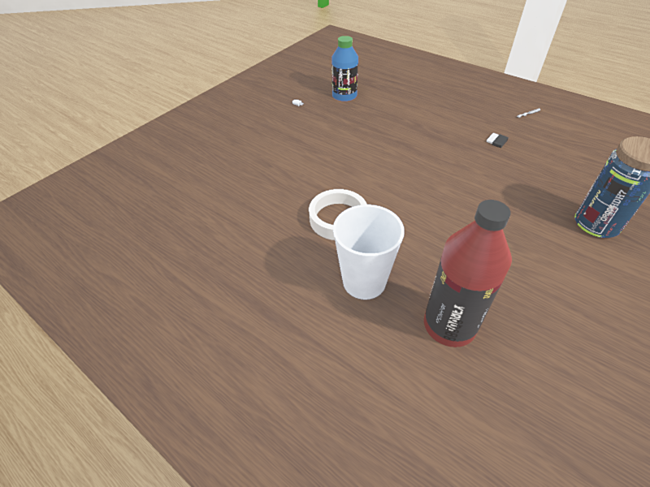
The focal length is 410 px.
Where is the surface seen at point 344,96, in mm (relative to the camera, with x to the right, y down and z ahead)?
(43, -329, 922)

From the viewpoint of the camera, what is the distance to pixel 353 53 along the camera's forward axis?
86.8 cm

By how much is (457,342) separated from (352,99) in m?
0.623

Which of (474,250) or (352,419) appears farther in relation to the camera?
(352,419)

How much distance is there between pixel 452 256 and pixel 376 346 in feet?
0.549

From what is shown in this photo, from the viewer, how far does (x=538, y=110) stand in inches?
34.57

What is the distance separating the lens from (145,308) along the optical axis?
1.885 ft

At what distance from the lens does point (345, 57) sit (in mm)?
864

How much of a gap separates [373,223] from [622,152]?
346 mm

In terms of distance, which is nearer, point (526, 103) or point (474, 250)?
point (474, 250)

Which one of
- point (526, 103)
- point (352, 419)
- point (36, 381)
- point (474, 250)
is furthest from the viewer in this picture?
point (36, 381)

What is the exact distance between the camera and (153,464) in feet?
3.815

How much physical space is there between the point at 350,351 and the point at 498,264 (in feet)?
0.700

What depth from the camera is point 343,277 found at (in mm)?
564

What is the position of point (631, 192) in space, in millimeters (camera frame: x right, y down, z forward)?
(420, -69, 566)

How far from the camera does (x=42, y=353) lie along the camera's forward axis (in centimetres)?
140.1

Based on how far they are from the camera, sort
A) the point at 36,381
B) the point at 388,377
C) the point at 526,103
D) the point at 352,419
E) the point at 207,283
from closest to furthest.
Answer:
the point at 352,419 → the point at 388,377 → the point at 207,283 → the point at 526,103 → the point at 36,381

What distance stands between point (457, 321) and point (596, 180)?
33.1cm

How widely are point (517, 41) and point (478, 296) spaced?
2236 mm

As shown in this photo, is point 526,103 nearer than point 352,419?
No

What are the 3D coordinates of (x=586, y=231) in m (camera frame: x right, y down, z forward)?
(0.405, -0.018, 0.641)

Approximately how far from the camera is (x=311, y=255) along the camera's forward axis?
631 millimetres

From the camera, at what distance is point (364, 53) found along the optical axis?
1.088 meters
